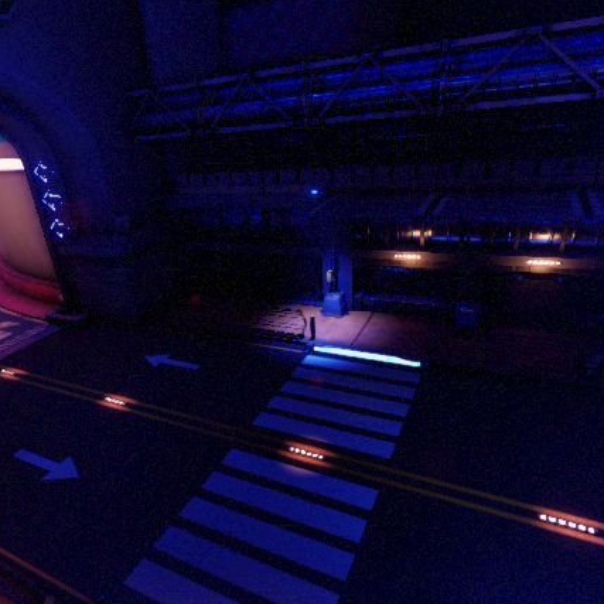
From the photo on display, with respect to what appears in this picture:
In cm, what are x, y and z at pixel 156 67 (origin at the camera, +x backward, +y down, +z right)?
(-2264, -1158, -734)

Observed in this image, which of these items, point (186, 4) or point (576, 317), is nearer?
point (576, 317)

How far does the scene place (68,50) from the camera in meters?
18.5

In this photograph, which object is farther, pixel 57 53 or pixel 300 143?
pixel 300 143

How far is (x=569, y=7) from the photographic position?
2487cm

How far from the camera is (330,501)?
38.6 feet

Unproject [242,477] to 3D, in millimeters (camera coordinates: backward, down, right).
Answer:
(-12591, 5080, -1738)

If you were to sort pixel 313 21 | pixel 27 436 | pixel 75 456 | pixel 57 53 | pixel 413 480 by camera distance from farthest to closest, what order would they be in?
pixel 313 21
pixel 57 53
pixel 27 436
pixel 75 456
pixel 413 480

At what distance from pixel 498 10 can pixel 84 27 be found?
2058cm

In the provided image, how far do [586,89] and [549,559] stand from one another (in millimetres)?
14394

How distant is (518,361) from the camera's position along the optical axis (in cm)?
1761

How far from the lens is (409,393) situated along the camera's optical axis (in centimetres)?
1624

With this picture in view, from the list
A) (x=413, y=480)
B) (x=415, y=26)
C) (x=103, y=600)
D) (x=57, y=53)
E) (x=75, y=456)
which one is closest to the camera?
(x=103, y=600)

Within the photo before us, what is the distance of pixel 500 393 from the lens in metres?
16.1

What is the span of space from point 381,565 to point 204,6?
81.1 feet

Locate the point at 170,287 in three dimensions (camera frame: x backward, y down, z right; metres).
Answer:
(-25.24, -0.75, -7.58)

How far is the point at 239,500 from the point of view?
11.8 meters

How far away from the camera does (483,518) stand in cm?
1124

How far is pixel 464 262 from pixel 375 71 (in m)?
8.24

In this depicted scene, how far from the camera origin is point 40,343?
21.4 metres

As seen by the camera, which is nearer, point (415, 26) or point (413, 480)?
point (413, 480)

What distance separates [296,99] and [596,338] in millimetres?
14930

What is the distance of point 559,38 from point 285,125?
370 inches
